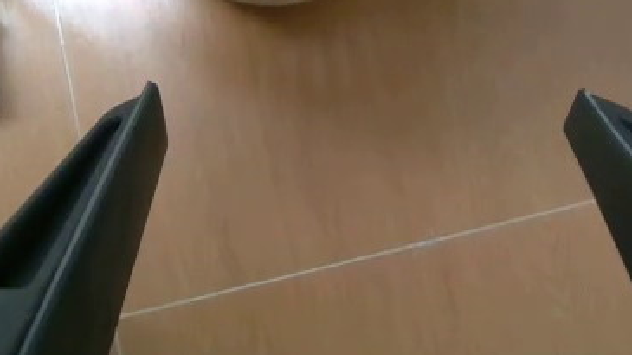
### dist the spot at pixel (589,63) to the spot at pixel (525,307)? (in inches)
12.2

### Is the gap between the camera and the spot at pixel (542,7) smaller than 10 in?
no

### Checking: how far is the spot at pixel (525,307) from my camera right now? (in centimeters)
66.6

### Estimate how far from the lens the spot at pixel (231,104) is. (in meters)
0.682

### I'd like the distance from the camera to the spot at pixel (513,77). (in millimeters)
681

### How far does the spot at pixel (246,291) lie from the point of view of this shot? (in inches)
26.5

